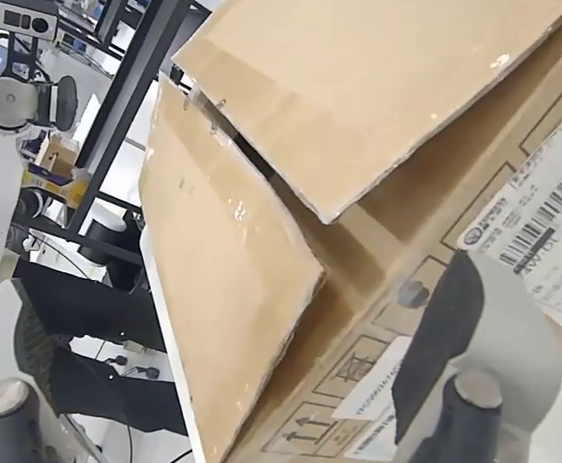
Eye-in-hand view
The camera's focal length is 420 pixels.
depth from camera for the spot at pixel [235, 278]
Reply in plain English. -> Depth: 186mm.
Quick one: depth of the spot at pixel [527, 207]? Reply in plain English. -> Maybe 145mm.
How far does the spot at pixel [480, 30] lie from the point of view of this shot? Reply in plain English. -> Looks like 128mm.
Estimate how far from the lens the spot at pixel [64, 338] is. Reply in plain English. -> Estimated at 1075mm.
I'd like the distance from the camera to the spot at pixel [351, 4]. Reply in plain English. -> It's 191mm away.
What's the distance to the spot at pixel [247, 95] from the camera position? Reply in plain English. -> 215mm from the camera.
